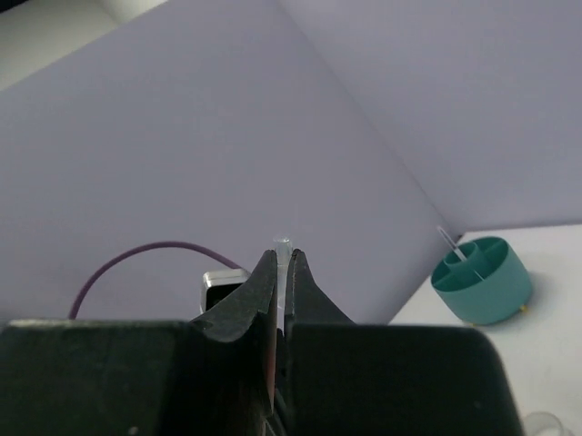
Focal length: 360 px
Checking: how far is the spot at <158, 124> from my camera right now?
Maybe 747 mm.
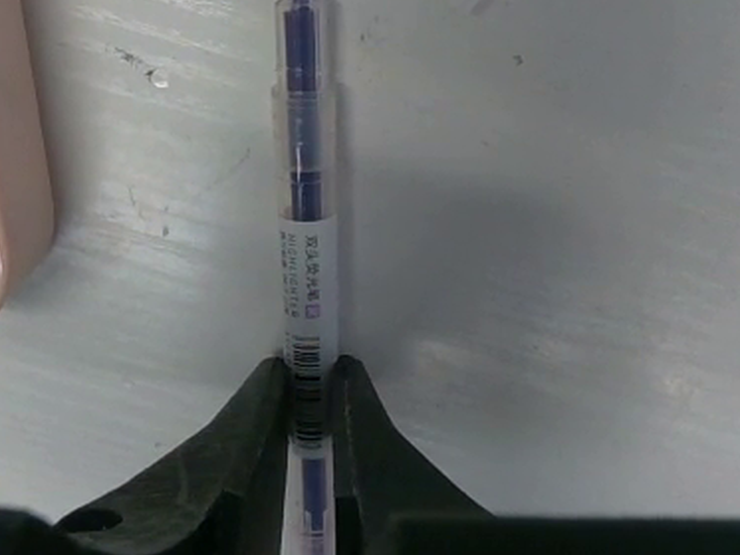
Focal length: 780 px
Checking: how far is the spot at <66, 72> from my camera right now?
Maybe 123 mm.
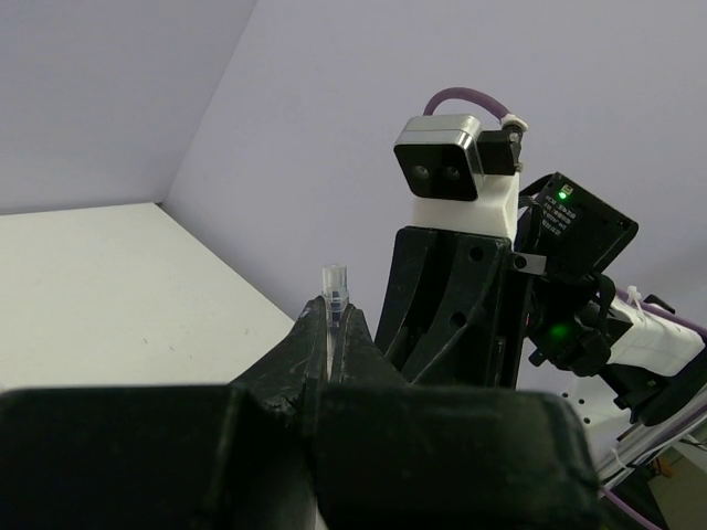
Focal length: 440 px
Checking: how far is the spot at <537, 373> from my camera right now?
Maybe 758 mm.
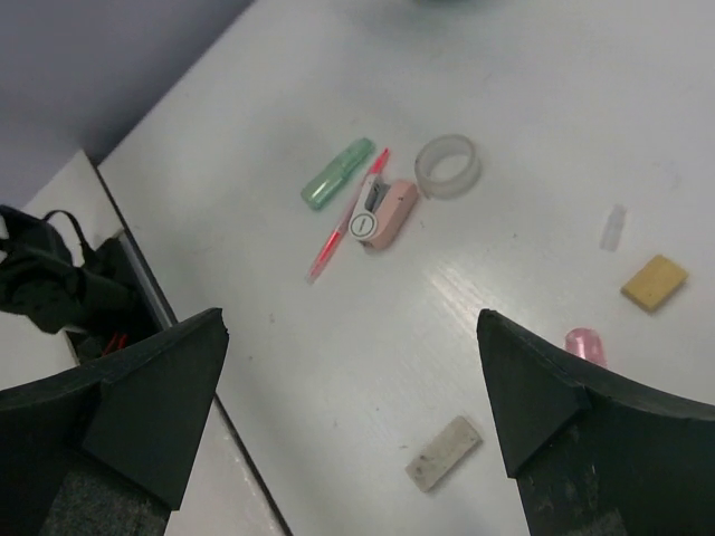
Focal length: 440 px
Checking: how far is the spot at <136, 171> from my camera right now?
Maybe 569 mm.
